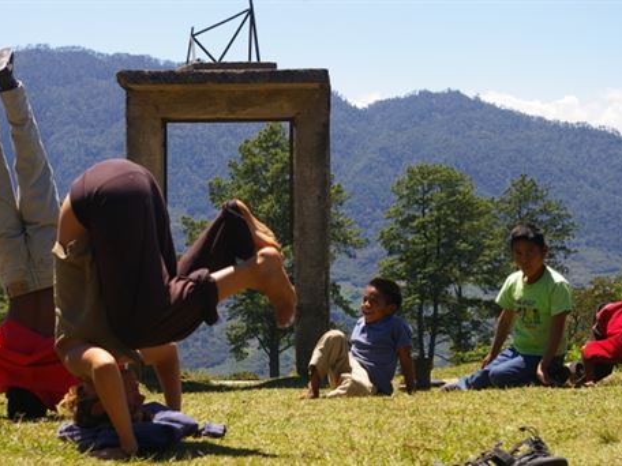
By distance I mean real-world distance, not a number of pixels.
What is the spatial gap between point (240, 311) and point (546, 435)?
49.8m

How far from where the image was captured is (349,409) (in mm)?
8994

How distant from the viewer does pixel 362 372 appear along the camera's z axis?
1118cm

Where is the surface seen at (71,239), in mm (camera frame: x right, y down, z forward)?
(-1399, 36, 6640)

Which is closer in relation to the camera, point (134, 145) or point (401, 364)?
point (401, 364)

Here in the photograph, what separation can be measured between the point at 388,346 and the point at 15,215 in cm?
401

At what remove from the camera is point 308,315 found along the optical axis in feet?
53.1

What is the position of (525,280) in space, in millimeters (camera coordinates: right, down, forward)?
(2157, 472, 11435)

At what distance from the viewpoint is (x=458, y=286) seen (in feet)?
199

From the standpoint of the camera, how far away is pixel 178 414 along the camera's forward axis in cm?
715

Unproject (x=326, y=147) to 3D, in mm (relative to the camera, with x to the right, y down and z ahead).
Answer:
(225, -1225, 16345)

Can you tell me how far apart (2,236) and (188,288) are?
324 centimetres

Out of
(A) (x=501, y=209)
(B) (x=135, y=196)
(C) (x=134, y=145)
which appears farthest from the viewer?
(A) (x=501, y=209)

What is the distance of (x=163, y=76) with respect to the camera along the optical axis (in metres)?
15.8

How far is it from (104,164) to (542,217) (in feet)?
233

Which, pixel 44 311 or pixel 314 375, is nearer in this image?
pixel 44 311

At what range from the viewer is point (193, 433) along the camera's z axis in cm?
722

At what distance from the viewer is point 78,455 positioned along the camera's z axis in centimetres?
641

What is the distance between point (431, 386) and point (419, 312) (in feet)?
148

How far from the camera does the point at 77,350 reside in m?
6.70

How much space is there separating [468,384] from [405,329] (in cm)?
84

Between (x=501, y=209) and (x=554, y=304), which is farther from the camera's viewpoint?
(x=501, y=209)

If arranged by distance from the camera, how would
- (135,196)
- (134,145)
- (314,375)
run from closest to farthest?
(135,196) < (314,375) < (134,145)
